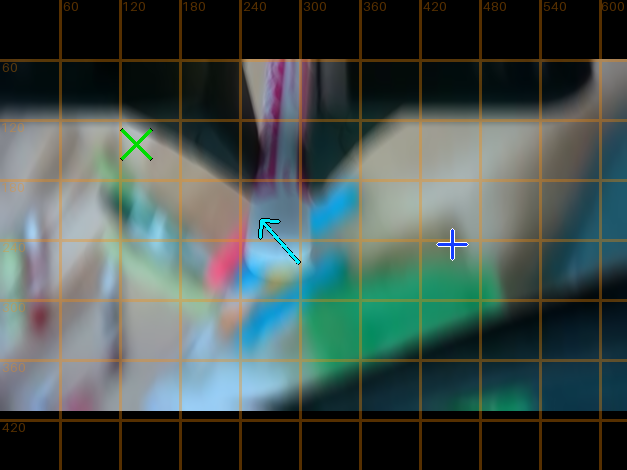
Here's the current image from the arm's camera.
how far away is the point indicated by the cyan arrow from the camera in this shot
8.7 centimetres
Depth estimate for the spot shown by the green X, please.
27.9 centimetres
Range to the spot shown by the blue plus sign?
22.9 centimetres
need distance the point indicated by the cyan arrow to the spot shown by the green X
25.0 centimetres
